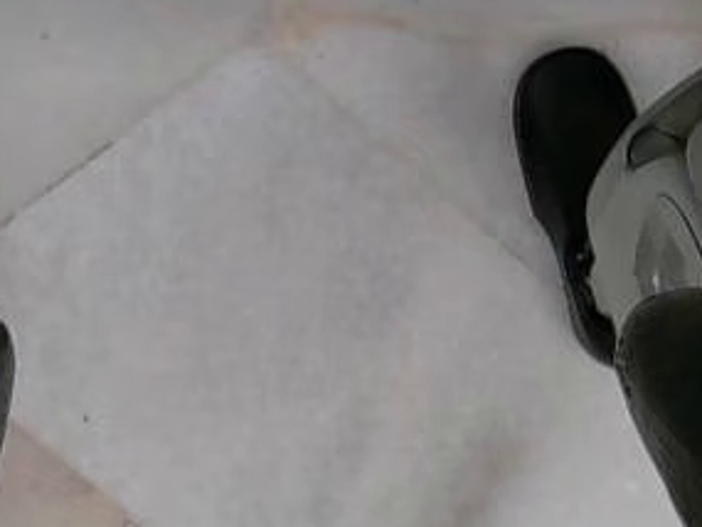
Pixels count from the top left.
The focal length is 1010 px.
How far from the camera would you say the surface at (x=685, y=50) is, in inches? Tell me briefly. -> Relative to the camera, the surface at (x=685, y=50) sits at a depth of 23.6in.
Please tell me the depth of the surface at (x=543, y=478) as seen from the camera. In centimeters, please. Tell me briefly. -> The z-distance from the camera to the surface at (x=543, y=478) is 65.5cm.
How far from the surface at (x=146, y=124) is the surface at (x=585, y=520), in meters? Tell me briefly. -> The distance from the surface at (x=585, y=520) to the surface at (x=146, y=124) is 0.381m.
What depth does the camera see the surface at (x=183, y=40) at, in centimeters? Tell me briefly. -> Seen from the camera, the surface at (x=183, y=40) lies at a depth of 61.5cm.
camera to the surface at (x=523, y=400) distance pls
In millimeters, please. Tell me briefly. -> Along the camera's viewing axis, the surface at (x=523, y=400) is 645mm out.
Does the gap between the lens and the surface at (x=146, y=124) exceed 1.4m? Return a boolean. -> false
